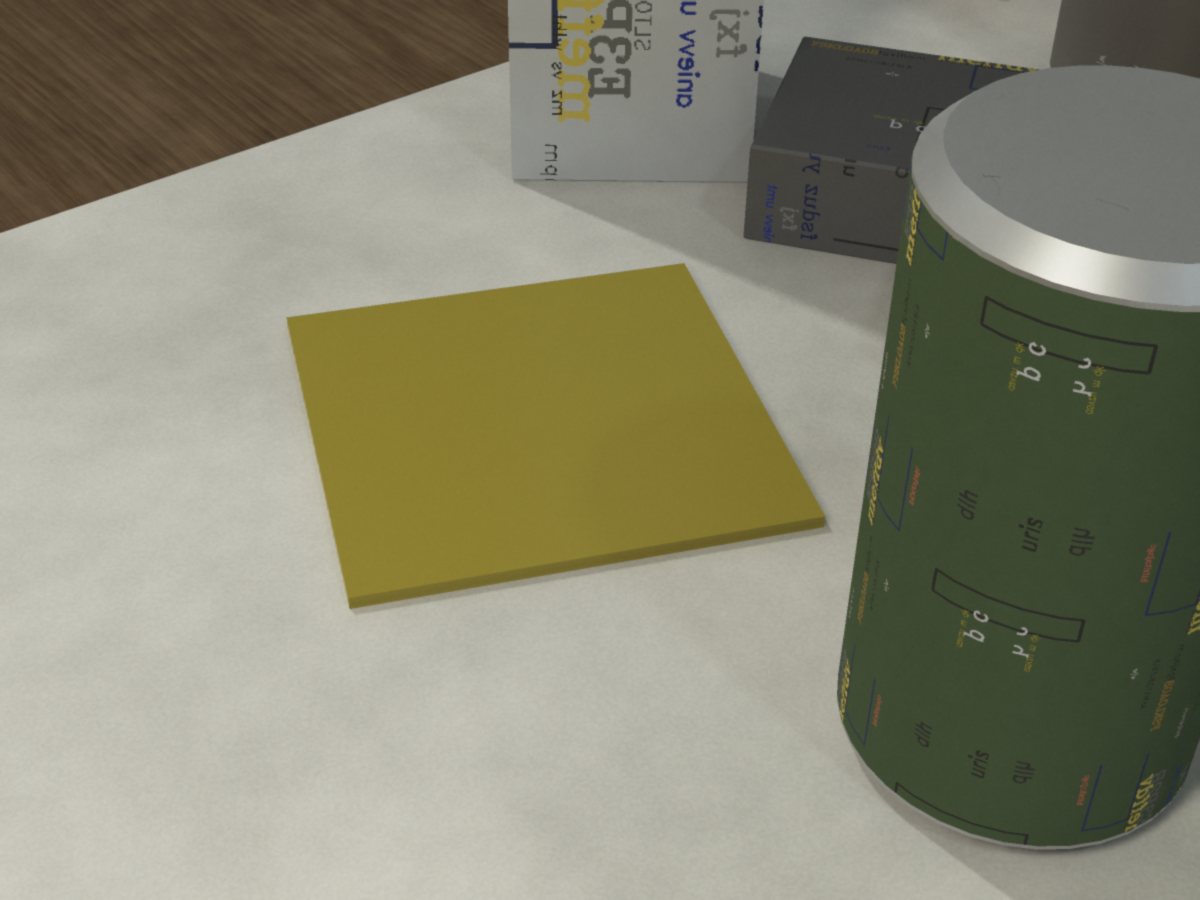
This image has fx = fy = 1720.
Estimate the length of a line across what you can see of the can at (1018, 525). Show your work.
Real size ≈ 13.1 cm
Opposite edges: (1018, 74), (1018, 846)
Size in the image = 846 − 74 = 772 px
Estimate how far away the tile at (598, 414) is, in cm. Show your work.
Real size ≈ 10.3 cm
Opposite edges: (317, 463), (753, 388)
Size in the image = √((753 − 317)² + (463 − 388)²) = 442 px
Depth = focal length × real size / size in the image = 1720 × 10.3 / 442 = 40.1 cm
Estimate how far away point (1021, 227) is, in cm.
23.6
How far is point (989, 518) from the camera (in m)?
0.261
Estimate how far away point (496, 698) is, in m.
0.332
